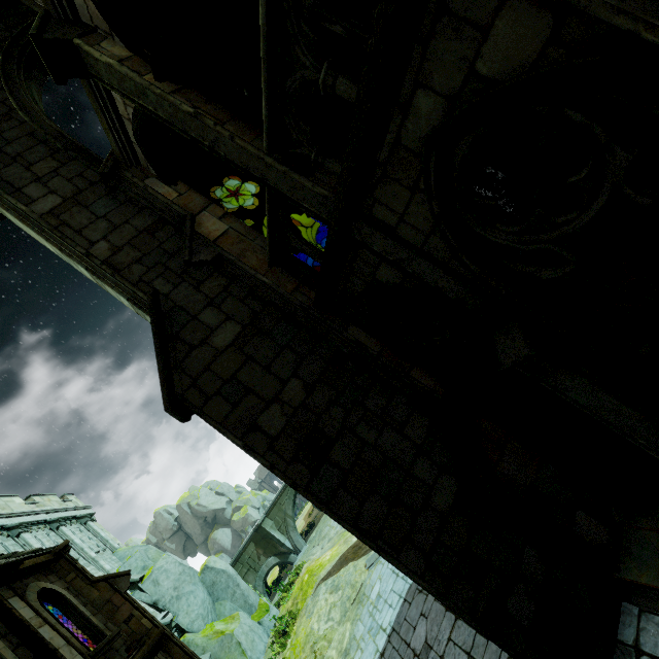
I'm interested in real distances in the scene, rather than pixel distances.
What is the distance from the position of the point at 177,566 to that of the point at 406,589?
15433 mm

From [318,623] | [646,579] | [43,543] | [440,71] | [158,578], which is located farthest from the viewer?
[158,578]

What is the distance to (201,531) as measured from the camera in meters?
57.1

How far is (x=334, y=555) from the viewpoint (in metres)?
19.0

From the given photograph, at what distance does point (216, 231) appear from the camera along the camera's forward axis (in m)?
6.81

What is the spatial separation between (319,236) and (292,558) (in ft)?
117

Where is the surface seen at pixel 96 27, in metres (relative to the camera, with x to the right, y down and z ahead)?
(-3.50, -4.53, 4.94)

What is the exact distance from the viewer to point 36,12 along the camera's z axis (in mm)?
9328

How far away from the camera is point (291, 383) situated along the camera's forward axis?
583 cm

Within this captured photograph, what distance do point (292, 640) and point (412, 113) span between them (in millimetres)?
20857

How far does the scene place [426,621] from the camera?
8.96m

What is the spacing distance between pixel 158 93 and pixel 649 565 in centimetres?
975

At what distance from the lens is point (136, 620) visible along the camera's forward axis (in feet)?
28.2

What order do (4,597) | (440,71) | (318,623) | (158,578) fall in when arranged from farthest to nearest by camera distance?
(158,578) → (318,623) → (4,597) → (440,71)

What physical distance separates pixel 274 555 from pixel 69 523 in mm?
16708

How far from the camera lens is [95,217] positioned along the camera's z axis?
6695 millimetres

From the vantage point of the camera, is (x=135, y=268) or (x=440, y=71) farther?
(x=135, y=268)

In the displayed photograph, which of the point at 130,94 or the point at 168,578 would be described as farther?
the point at 168,578

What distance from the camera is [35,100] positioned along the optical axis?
802 centimetres

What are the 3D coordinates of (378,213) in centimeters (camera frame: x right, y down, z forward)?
(59, -141, 401)

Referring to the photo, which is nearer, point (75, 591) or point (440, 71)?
point (440, 71)

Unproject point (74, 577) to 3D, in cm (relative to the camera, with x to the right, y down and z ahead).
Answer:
(-673, 654, 870)

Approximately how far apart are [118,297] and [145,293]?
0.87 metres
